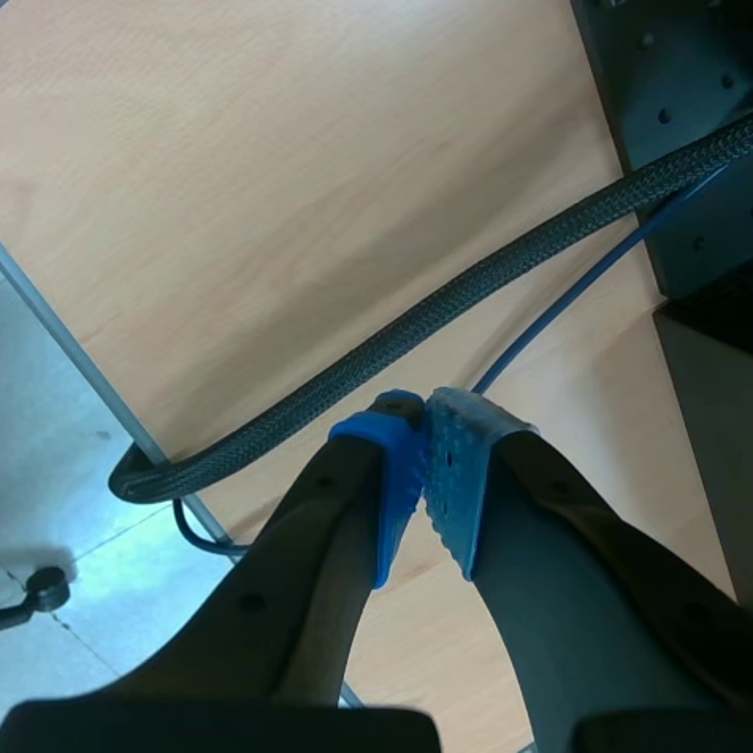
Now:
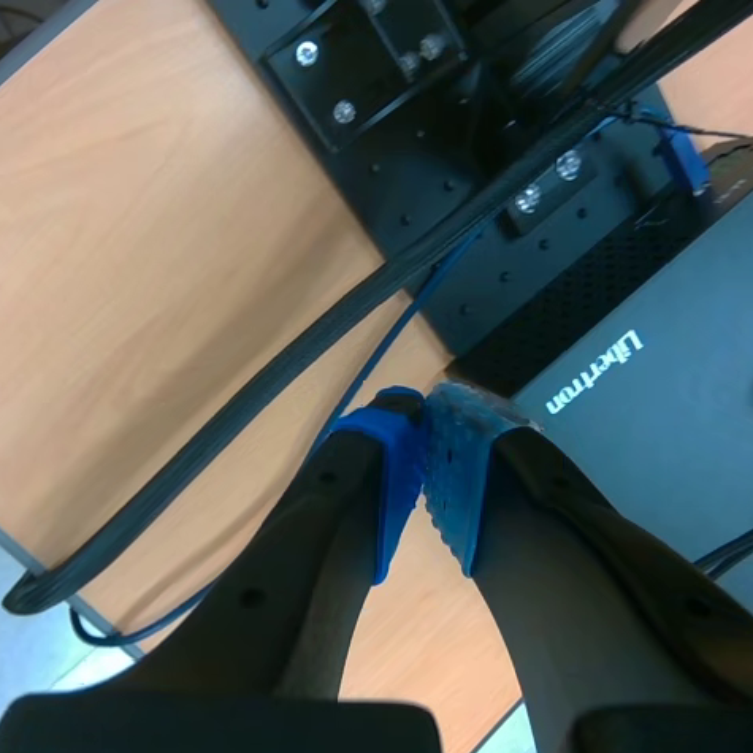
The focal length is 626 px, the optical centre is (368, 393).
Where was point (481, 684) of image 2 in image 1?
hidden
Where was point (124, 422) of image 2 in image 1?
[282, 306]
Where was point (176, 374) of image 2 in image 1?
[352, 260]
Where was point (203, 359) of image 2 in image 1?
[387, 247]
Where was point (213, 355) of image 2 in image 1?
[398, 245]
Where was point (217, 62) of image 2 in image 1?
out of view
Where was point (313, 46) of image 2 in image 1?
out of view
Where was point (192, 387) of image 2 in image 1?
[367, 279]
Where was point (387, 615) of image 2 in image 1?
hidden
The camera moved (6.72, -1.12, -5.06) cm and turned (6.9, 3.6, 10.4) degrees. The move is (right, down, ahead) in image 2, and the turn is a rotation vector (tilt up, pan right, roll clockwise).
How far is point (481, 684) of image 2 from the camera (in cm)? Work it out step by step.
Match in image 1: hidden, so can't triangulate
Estimated depth ≈ 41.7 cm
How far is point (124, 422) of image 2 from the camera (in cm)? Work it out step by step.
Match in image 1: (282, 306)
Lens distortion: small
Corrected for the turn = (282, 306) rotated by (-6.9, -3.6, -10.4) degrees = (235, 402)
Shift in x = 235 - 124 = 111 px
Pixels from centre = 235 - 368 = -133 px
Depth = (focal length × move right - pixels from centre × move ahead) / shift = (626 × 6.72 - (-133) × (-5.06)) / 111 = (4206.72 - 672.98) / 111 = 3533.74 / 111 = 31.8 cm
